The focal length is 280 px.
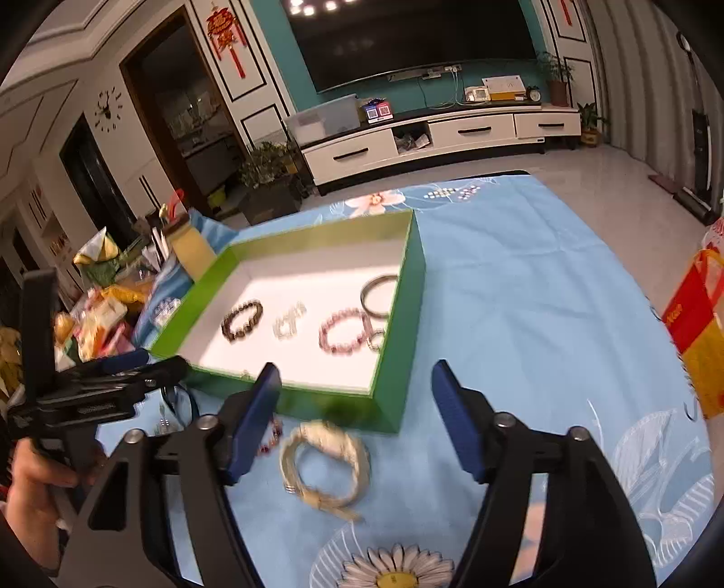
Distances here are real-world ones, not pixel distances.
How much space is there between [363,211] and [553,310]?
1.186ft

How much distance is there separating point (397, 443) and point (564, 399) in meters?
0.13

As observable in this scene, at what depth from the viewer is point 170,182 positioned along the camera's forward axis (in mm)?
2102

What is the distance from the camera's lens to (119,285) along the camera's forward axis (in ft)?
1.64

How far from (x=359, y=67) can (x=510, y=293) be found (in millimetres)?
1968

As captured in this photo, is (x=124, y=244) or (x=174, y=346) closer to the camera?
(x=174, y=346)

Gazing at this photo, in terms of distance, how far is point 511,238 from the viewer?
308 millimetres

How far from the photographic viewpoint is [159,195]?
85.91 inches

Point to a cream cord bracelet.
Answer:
(326,466)

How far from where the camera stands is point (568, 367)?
0.566ft

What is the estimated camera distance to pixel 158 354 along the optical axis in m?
0.26

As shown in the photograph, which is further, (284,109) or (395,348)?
(284,109)

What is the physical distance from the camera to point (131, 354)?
0.21 m

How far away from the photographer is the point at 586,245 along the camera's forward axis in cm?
25.3

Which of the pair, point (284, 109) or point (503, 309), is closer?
point (503, 309)

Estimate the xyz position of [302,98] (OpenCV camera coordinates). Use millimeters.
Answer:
(-410, -1442, 1649)

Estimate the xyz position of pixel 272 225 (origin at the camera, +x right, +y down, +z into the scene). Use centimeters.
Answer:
(-18.1, -14.7, 56.2)

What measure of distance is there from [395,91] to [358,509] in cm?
217.8
